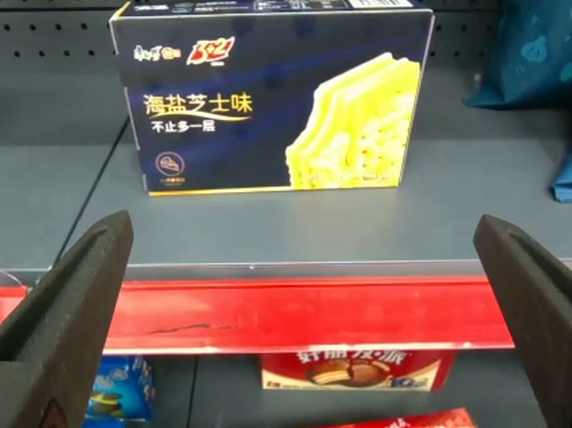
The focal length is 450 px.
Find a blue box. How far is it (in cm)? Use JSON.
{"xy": [276, 97], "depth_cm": 28.3}
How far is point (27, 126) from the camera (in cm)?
39.0
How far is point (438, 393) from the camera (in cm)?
67.6
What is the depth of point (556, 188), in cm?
29.6
